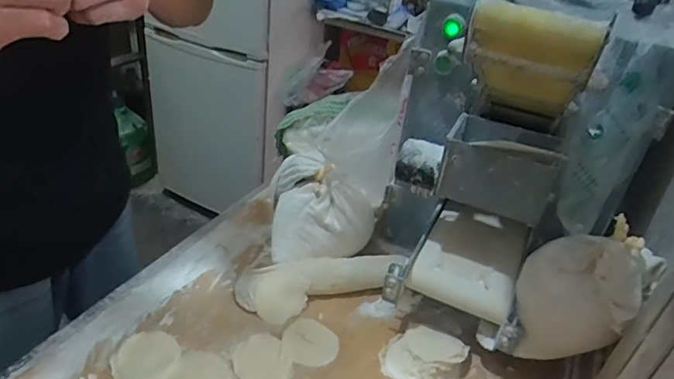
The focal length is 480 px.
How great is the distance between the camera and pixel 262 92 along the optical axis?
5.471ft

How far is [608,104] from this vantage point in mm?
544

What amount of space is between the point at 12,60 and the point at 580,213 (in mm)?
713

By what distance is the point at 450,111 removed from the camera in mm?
676

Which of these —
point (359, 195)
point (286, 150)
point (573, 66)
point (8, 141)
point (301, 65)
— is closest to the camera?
point (573, 66)

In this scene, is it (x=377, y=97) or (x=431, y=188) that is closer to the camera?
(x=431, y=188)

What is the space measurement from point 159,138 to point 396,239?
147.4 cm

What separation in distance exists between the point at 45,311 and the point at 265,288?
1.048ft

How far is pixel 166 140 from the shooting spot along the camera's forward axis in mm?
1985

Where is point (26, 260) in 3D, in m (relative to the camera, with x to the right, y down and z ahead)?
(-0.422, 0.096, 0.657)

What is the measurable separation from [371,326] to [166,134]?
5.046 ft

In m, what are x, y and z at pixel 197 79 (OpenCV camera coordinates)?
(-0.507, -0.400, 1.753)

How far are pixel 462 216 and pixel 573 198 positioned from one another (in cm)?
19.6

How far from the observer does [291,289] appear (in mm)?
697

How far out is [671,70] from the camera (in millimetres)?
534

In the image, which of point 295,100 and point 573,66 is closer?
point 573,66

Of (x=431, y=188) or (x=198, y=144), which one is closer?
(x=431, y=188)

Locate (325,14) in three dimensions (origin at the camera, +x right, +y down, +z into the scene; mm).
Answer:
(-38, -593, 1633)

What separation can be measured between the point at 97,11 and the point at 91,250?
0.475 m

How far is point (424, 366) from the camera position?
619mm

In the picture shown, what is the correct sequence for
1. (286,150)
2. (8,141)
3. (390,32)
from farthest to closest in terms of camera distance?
(390,32) > (286,150) > (8,141)

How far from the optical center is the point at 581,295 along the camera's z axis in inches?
20.34

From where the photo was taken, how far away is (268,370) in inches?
23.83
